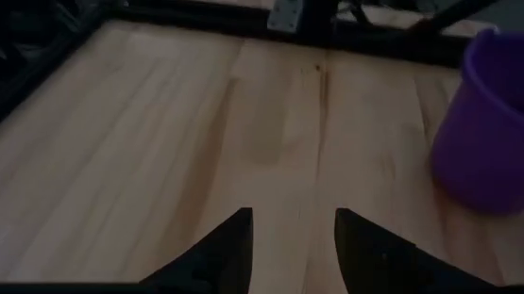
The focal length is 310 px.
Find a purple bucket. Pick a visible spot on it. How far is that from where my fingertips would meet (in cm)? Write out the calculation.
Where the fingertips would meet: at (297, 224), depth ≈ 11.0 cm
Purple bucket: at (500, 145), depth ≈ 25.0 cm
Forward = object depth − fingertip depth = 25.0 − 11.0 = 14.0 cm
Right of the fingertips ≈ 18.1 cm
Down from the fingertips ≈ -4.1 cm
Straight-line distance = √(forward² + right² + down²) = √(14.0² + 18.1² + (-4.1)²) = 23.2 cm
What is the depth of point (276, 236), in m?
0.30
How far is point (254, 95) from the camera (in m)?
0.43
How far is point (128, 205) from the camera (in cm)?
30.9
